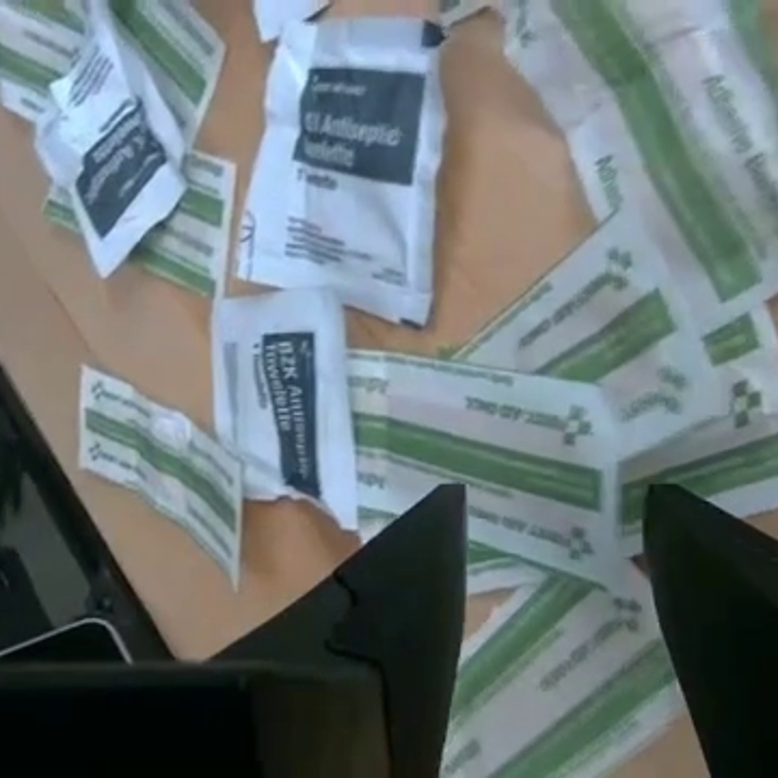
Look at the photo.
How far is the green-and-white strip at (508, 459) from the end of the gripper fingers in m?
0.021 m
